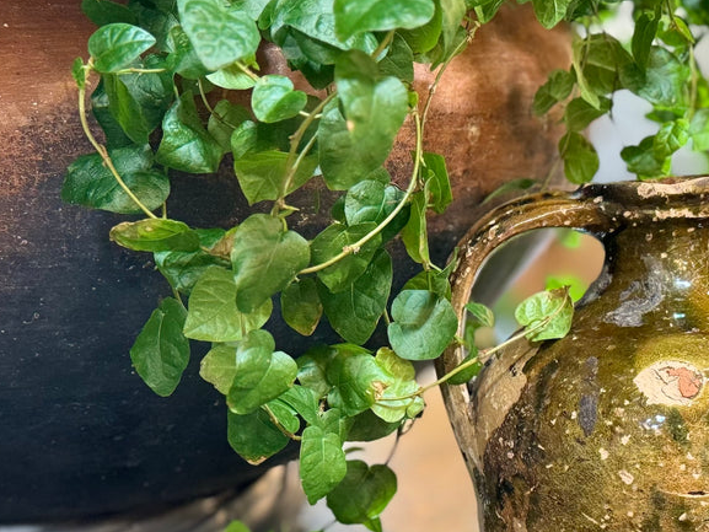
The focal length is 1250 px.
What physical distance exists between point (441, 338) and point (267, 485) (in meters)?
0.37

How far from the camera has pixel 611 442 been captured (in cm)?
55

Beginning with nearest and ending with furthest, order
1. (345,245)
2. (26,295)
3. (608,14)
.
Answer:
(345,245)
(26,295)
(608,14)

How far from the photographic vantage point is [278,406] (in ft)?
1.69

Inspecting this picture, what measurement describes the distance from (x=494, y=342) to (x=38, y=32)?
1.10ft

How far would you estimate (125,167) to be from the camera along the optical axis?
0.53 m

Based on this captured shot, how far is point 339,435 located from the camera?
521 millimetres

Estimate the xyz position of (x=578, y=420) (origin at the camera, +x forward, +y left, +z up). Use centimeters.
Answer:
(56, -10, -7)

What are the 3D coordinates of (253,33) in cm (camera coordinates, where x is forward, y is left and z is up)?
(45, 4, 8)

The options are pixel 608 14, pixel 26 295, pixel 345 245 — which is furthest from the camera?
pixel 608 14

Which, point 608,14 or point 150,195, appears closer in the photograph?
point 150,195

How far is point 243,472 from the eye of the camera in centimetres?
77

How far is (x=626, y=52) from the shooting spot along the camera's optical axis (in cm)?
62

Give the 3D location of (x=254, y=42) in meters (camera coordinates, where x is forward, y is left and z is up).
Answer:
(0.44, 0.03, 0.08)

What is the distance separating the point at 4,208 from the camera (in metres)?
0.58

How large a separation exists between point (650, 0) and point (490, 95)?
0.31 ft

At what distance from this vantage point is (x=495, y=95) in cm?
67

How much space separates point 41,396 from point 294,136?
0.24 meters

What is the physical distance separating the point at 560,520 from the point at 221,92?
25 cm

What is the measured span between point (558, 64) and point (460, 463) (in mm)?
620

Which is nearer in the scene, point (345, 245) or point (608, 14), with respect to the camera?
point (345, 245)

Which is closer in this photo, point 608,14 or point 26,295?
point 26,295

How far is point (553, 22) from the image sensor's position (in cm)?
55
